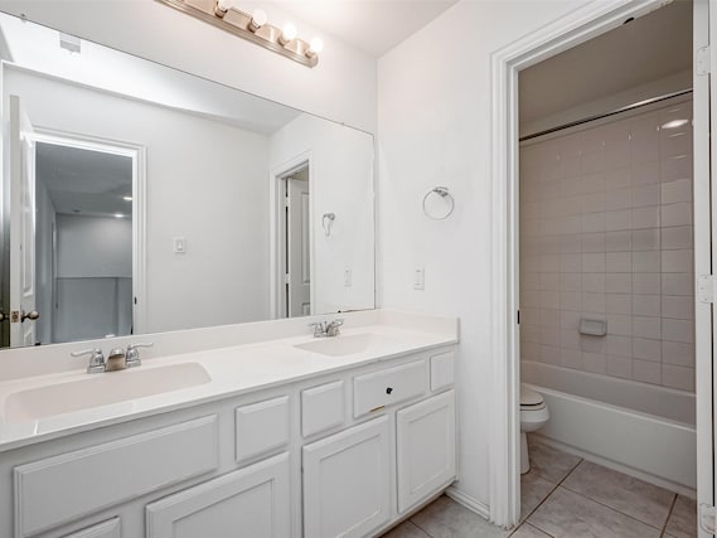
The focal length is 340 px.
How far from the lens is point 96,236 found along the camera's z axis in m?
1.28

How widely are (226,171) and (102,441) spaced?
118 centimetres

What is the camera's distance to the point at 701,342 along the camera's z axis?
1166 mm

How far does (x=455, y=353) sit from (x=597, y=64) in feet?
6.27

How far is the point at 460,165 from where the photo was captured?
1.71 meters

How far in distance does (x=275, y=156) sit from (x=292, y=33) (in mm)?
585

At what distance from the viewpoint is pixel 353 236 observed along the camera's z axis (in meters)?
2.09

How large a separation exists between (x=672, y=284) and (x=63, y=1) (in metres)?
3.37

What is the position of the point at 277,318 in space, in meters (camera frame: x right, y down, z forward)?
(-0.41, 0.25, 1.73)

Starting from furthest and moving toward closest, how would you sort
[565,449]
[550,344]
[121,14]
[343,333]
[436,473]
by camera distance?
[550,344] → [565,449] → [343,333] → [436,473] → [121,14]

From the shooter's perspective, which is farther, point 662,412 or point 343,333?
point 662,412

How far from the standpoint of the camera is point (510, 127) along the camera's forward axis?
5.09 ft

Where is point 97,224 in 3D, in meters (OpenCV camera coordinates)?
(-1.01, -0.17, 1.28)

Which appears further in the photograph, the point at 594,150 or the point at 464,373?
the point at 594,150

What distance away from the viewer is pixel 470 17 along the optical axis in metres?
1.67

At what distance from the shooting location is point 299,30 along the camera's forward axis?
1.78 metres

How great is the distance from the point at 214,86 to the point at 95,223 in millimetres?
788

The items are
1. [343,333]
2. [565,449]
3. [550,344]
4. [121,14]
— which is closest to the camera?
[121,14]

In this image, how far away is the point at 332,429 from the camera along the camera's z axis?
1.23m

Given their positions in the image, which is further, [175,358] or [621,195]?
[621,195]

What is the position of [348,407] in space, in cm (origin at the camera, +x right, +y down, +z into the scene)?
(-4, 52, 127)

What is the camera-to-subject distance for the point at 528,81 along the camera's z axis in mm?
2275

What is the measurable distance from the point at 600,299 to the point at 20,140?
3.30 m
